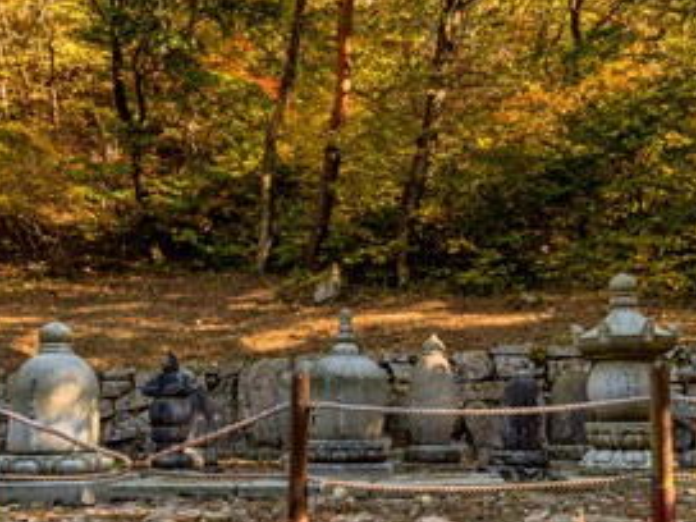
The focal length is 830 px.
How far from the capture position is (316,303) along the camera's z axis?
12.9 metres

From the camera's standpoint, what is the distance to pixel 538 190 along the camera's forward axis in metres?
14.0

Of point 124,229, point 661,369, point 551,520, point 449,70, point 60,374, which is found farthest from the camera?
point 124,229

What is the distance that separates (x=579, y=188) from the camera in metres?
13.9

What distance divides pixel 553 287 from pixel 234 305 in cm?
512

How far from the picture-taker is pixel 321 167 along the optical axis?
47.7 ft

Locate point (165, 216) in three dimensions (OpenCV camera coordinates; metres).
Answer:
(-3.51, -0.84, 16.18)

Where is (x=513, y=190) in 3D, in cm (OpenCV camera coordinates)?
(281, -118, 1410)

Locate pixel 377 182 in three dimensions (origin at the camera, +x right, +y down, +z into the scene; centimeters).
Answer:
(50, -128, 1397)

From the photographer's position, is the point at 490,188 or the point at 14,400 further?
the point at 490,188

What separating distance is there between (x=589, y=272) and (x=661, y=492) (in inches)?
392

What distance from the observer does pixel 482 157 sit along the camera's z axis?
13409mm

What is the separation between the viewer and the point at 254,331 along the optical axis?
1176cm

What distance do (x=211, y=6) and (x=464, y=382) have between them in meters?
8.46

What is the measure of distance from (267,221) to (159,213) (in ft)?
7.84

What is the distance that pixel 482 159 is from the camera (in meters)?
13.4

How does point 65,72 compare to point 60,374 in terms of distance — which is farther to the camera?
point 65,72

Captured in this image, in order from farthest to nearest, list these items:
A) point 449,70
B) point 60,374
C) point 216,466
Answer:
point 449,70 → point 216,466 → point 60,374

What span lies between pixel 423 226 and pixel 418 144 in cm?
211

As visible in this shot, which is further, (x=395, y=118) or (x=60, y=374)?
(x=395, y=118)

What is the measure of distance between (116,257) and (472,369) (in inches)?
348

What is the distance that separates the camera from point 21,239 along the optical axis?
1647 cm

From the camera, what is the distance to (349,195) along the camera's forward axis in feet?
47.1
